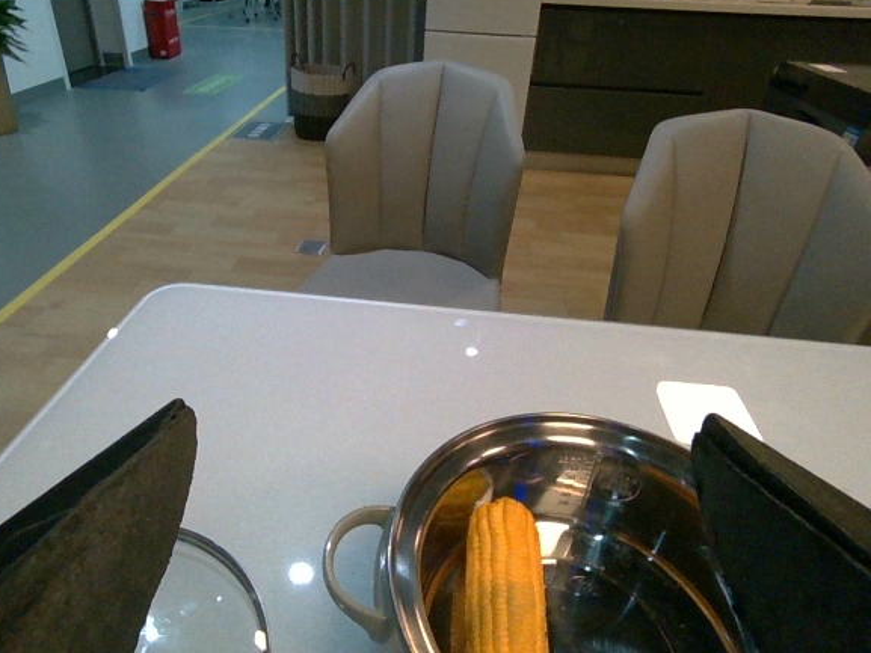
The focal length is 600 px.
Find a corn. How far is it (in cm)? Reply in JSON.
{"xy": [504, 576], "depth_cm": 34.0}
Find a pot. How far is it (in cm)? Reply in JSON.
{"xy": [403, 510], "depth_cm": 34.8}
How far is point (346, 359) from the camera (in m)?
0.72
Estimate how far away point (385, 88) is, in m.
1.44
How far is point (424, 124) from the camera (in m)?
1.46
